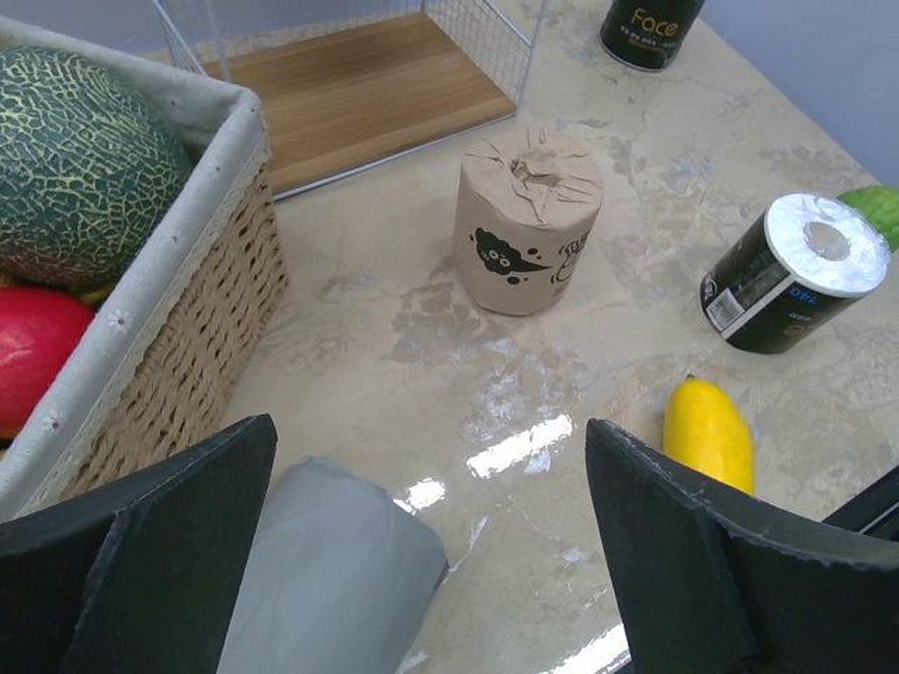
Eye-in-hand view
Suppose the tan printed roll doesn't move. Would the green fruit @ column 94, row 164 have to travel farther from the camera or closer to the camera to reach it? farther
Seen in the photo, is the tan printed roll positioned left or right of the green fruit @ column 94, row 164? right
